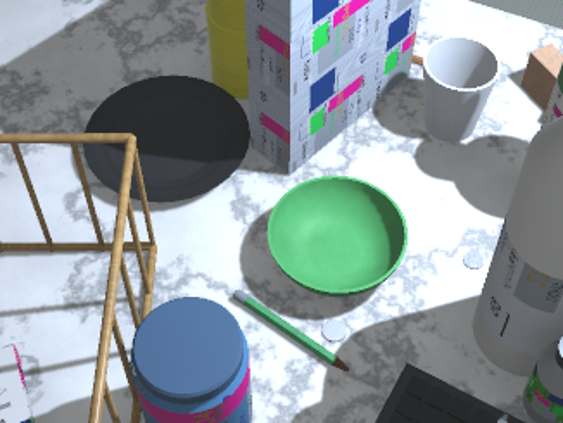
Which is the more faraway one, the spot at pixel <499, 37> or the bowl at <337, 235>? spot at pixel <499, 37>
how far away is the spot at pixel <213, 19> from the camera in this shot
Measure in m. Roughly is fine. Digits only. 0.93
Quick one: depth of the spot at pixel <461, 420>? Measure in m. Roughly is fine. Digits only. 0.74
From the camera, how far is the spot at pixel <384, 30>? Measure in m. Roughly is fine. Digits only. 0.87
